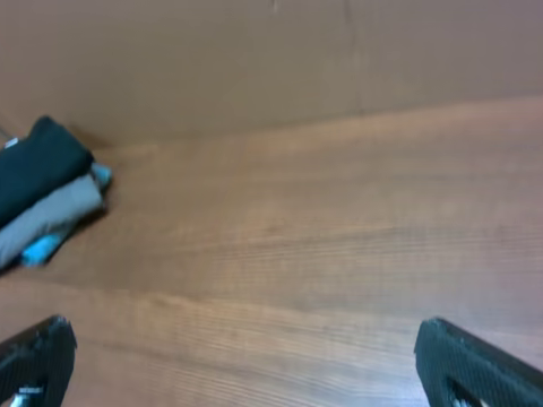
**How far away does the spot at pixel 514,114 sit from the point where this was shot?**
About 0.543 m.

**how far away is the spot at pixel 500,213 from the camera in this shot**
About 0.436 m.

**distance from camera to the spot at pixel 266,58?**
About 0.610 m.

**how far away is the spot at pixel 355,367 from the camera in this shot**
About 0.359 m.

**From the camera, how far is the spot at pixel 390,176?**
About 0.526 m.

